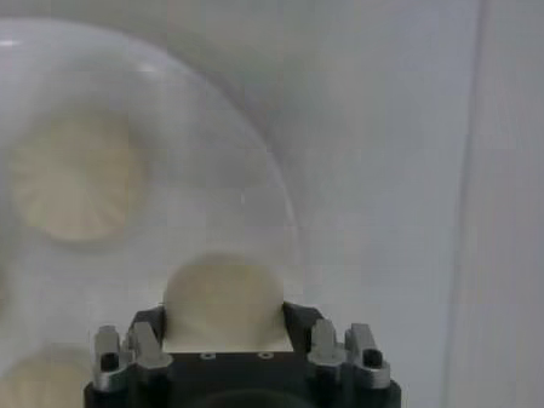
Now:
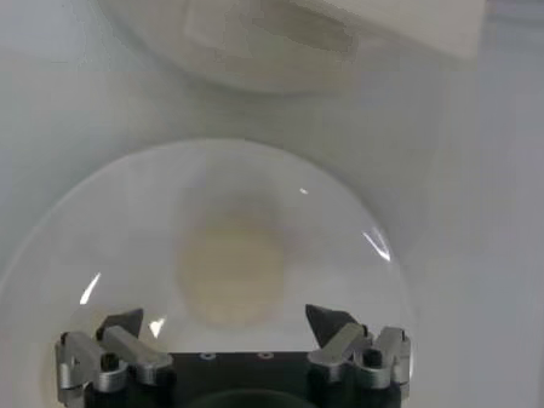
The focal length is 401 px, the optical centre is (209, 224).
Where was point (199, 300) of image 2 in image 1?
[40, 217]
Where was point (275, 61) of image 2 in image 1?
out of view
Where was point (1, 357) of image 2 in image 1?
out of view
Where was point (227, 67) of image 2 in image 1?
out of view
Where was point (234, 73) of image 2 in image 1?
out of view
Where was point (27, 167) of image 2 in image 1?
out of view
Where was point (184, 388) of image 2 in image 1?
on the gripper
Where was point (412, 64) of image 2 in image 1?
out of view
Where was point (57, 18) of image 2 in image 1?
out of view
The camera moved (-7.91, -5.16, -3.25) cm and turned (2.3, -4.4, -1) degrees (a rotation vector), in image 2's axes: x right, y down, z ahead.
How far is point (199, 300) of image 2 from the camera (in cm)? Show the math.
Same point in image 1: (40, 217)
Lens distortion: small
Without the rotation = (40, 217) rotated by (-2.3, 4.4, 1) degrees = (75, 230)
Shift in x = 75 − 199 = -124 px
Pixels from centre = 75 − 209 = -134 px
Depth = (focal length × move right − pixels from centre × move ahead) / shift = (401 × (-7.91) − (-134) × (-3.25)) / (-124) = (-3171.91 − 435.5) / (-124) = -3607.41 / (-124) = 29.1 cm
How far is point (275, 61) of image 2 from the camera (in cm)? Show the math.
Same point in image 1: out of view, so can't triangulate
Estimated depth ≈ 30.7 cm
